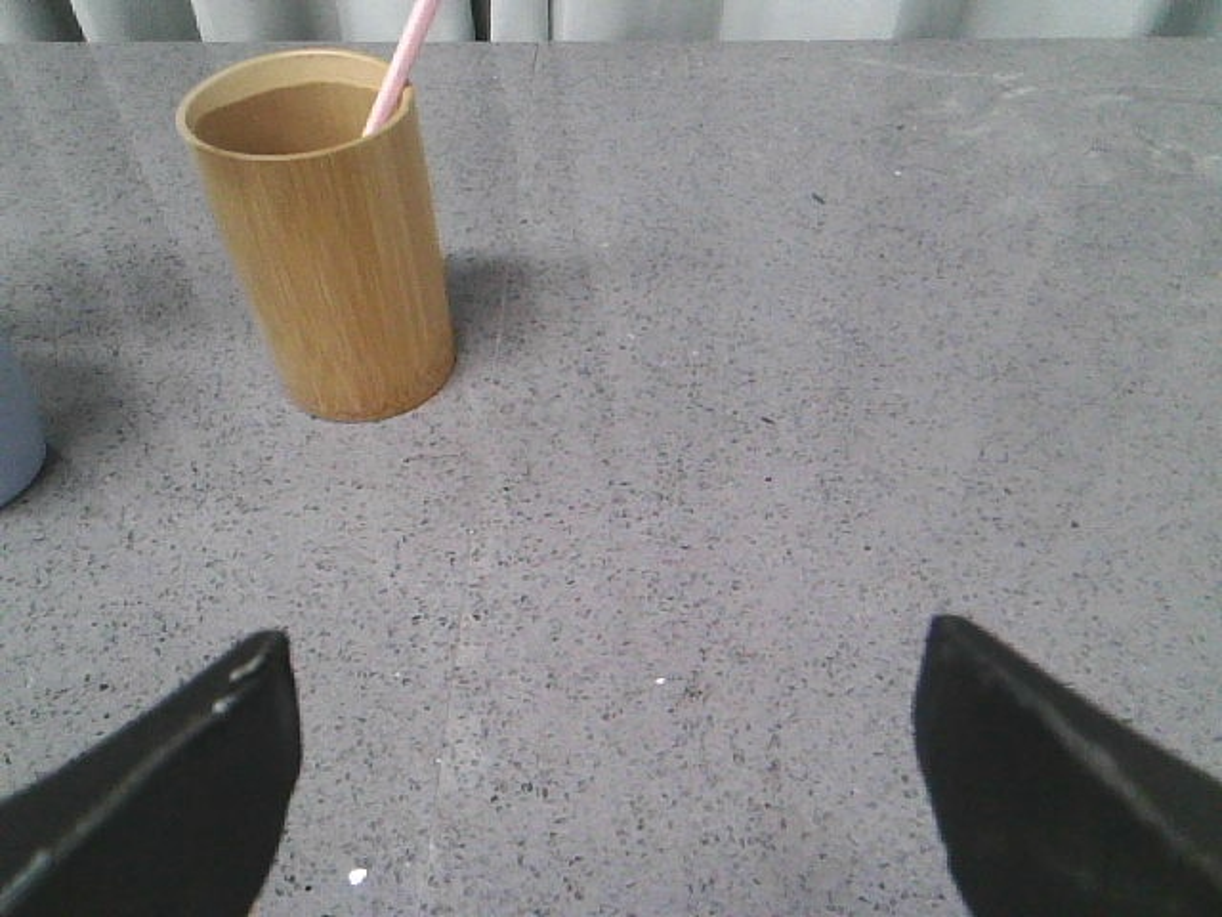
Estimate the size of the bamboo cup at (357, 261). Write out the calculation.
Actual span ≈ 14.7 cm
Edges: (273, 54), (416, 406)
Span in pixels = sqrt((416 - 273)^2 + (406 - 54)^2) = 380 px
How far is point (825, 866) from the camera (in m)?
0.281
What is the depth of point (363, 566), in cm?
35.5
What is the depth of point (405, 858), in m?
0.284
